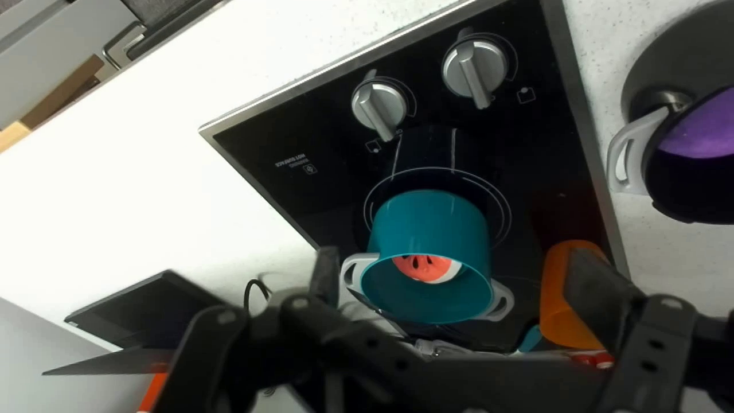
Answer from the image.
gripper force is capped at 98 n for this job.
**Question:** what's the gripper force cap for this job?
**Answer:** the gripper force cap is 98 n.

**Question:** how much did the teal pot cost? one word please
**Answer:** unknown

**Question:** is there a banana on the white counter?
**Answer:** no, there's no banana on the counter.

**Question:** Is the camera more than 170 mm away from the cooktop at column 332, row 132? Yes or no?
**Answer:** yes

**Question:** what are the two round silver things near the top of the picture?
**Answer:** they're the control knobs on the stove.

